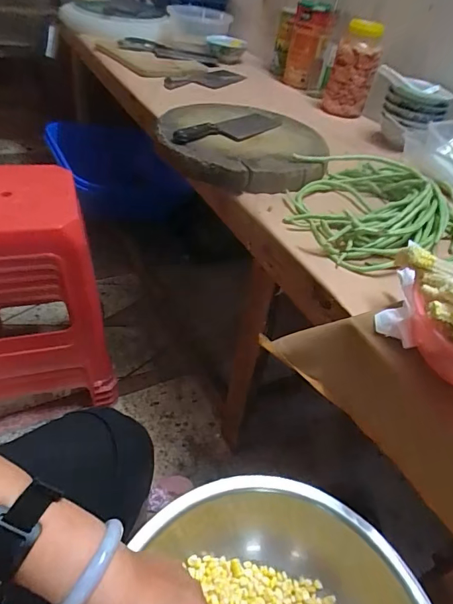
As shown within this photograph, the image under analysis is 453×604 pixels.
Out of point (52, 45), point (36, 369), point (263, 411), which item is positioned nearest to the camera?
point (36, 369)

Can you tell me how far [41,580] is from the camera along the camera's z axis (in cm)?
28.0

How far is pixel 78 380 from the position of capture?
108.9 centimetres

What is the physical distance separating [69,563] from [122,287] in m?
1.35

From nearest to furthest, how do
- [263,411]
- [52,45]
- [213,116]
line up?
[213,116] < [263,411] < [52,45]

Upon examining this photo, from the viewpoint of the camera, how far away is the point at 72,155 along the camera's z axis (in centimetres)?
154.6

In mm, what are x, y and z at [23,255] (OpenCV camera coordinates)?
(-400, -92, 821)

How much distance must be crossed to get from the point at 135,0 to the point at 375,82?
1.07m

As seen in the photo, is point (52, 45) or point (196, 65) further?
point (52, 45)

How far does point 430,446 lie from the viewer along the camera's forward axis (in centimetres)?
46.4

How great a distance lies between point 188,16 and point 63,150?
0.65 meters

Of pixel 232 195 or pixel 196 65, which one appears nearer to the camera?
pixel 232 195

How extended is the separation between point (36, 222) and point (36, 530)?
67.6cm

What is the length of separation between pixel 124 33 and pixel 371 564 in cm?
166.0

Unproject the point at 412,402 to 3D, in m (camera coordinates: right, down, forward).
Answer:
(0.217, 0.118, 0.486)

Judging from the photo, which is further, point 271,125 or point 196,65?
point 196,65

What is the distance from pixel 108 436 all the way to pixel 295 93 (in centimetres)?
121.3

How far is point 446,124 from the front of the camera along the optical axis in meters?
0.90

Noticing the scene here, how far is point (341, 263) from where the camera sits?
2.085 feet

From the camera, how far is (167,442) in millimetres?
1149

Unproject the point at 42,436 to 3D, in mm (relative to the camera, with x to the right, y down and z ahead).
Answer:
(-246, 180, 556)

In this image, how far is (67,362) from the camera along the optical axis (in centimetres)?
103.8

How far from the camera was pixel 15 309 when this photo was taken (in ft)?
4.43
